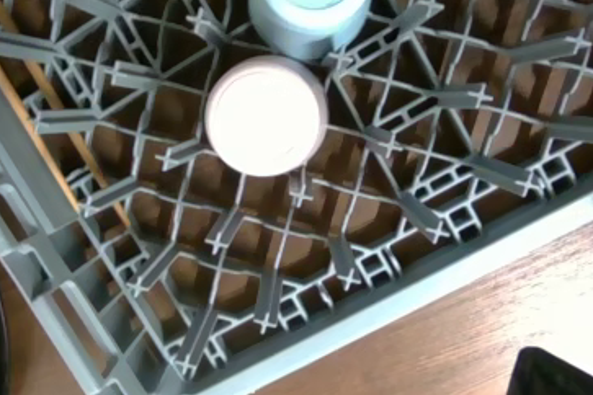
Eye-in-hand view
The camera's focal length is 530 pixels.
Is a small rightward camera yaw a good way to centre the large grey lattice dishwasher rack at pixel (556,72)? Yes
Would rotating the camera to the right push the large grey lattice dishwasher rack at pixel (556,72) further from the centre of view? No
